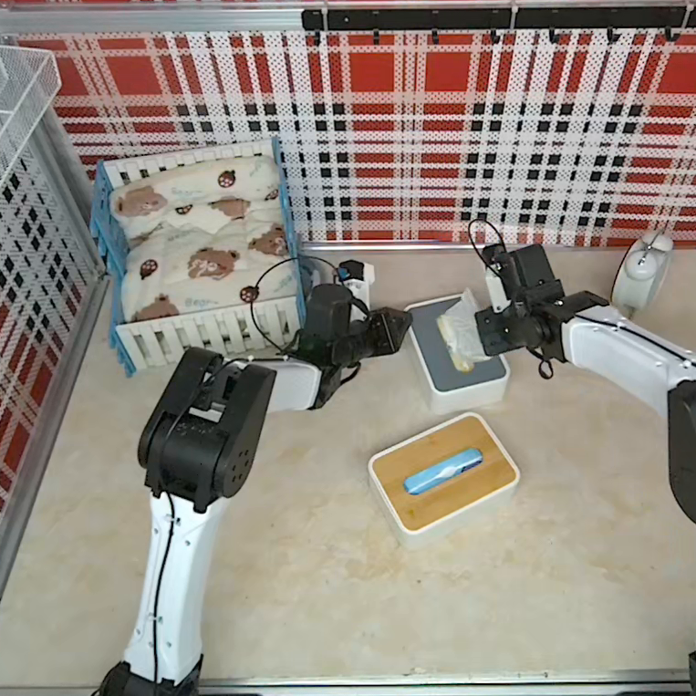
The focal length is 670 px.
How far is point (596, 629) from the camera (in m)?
0.822
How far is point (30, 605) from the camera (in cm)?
84.4
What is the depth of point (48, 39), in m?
0.961
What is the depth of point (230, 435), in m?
0.610
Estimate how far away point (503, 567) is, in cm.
87.8
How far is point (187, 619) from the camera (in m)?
0.651
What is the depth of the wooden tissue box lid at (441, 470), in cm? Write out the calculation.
Edges: (383, 497), (499, 442)
Physical size ≈ 17.6 cm
Apparent size = √((499 - 383)² + (497 - 442)²) = 128 px
Distance from the camera = focal length · physical size / apparent size = 670 · 17.6 / 128 = 92.1 cm
